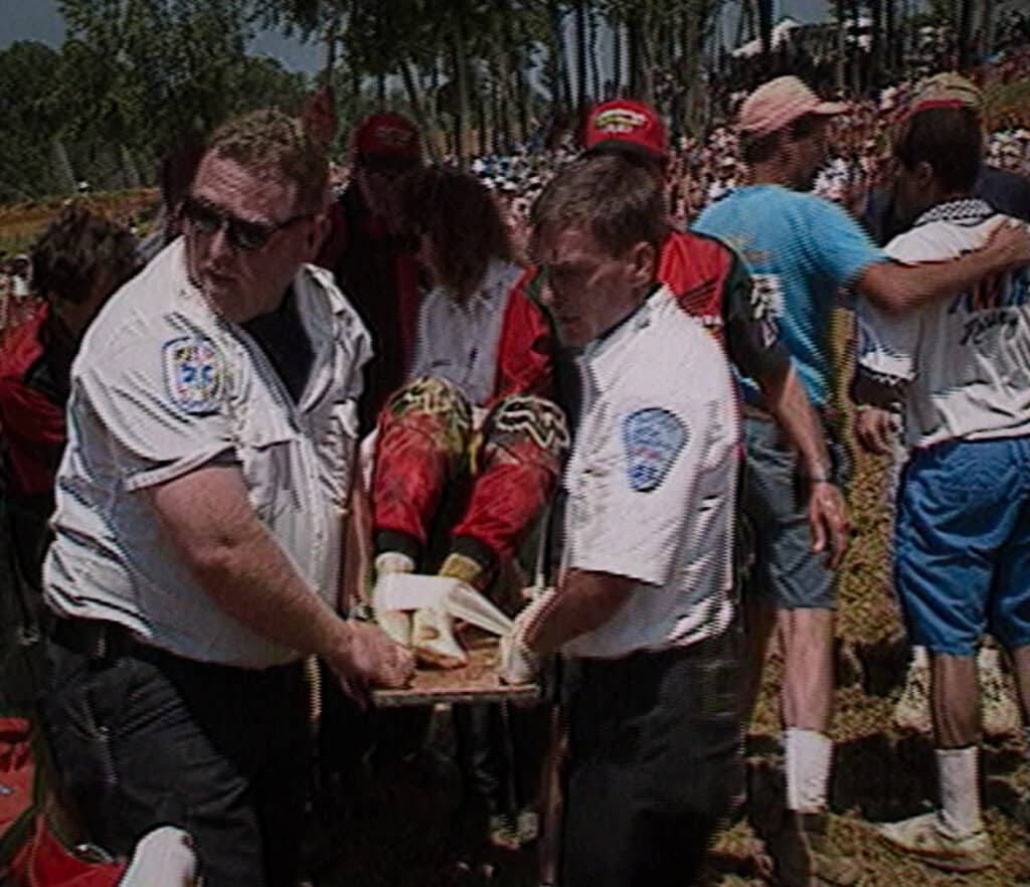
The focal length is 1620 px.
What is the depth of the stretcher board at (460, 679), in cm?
272.1
